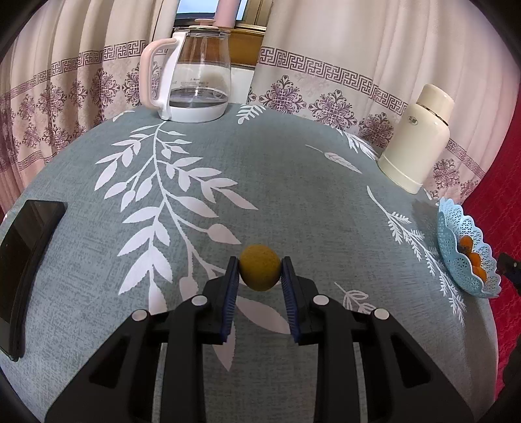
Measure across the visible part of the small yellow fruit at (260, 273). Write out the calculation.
Actual size ≈ 2.8 cm
Edges: (260, 244), (260, 291)
Size in the image = 291 - 244 = 47 px
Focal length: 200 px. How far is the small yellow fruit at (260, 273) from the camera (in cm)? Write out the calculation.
Distance from the camera = focal length * actual size / size in the image = 200 * 2.8 / 47 = 11.9 cm
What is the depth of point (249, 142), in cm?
30.0
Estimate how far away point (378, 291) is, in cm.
15.4
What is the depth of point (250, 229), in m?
0.177
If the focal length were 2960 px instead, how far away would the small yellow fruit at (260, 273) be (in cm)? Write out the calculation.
Distance from the camera = focal length * actual size / size in the image = 2960 * 2.8 / 47 = 176.3 cm
